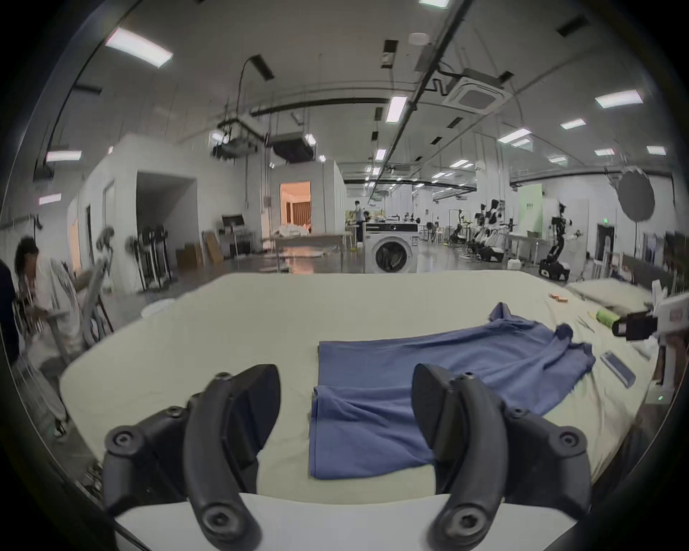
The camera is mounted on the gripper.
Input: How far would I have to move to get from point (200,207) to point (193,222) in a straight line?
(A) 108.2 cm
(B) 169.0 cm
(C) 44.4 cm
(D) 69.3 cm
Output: C
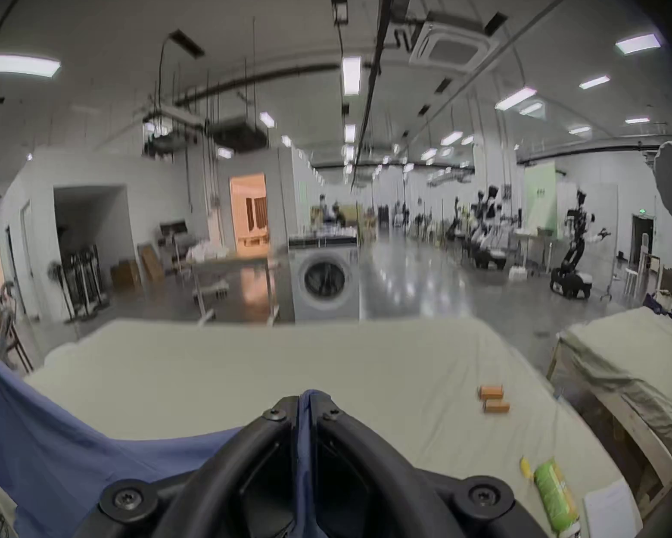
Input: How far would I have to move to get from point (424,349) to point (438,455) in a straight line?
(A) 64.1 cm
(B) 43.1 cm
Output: B
